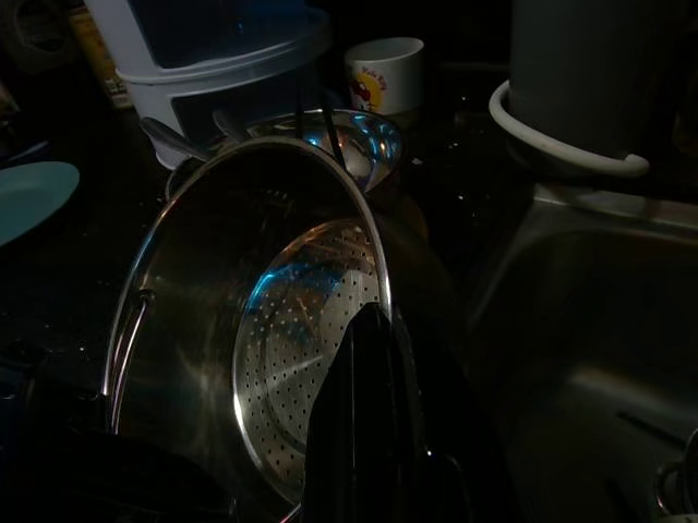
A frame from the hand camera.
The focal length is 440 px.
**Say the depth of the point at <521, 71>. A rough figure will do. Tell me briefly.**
Around 35 cm.

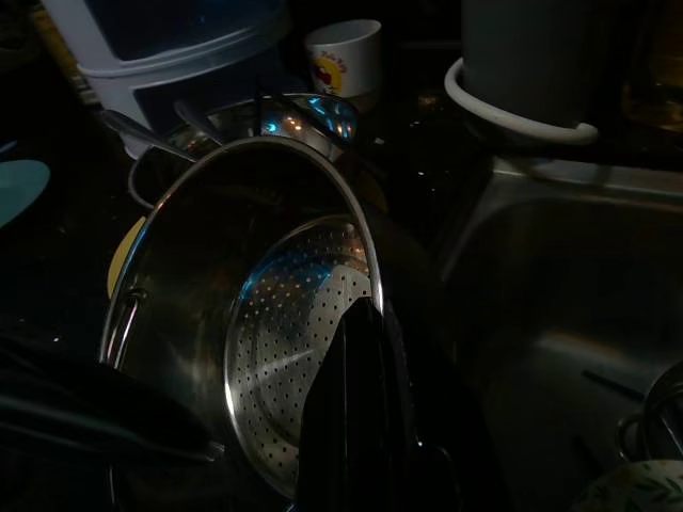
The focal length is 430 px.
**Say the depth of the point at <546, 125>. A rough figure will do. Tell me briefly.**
Around 32 cm.

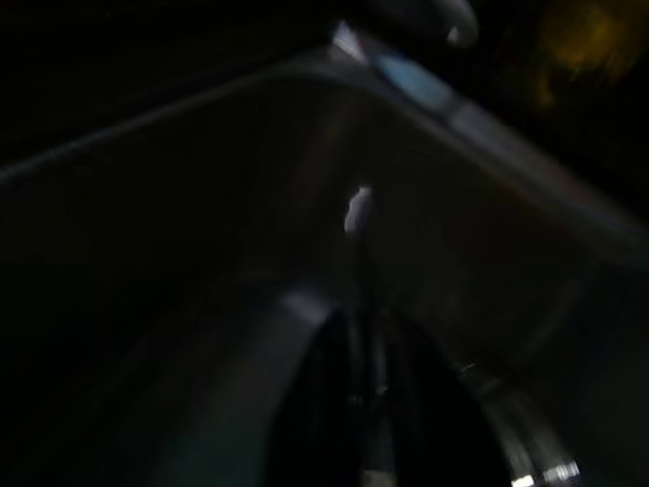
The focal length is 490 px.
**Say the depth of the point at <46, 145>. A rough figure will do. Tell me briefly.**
Around 14 cm.

